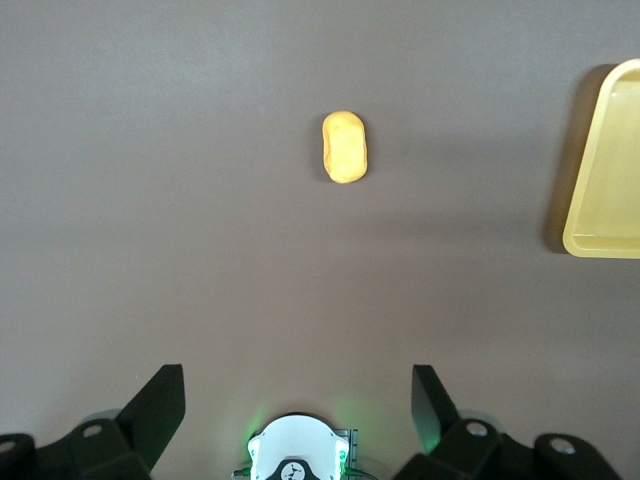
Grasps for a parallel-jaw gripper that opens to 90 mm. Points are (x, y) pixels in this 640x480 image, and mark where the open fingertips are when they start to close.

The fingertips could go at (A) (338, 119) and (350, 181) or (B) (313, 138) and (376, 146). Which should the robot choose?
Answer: B

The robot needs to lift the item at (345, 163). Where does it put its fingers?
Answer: [[316, 148], [373, 147]]

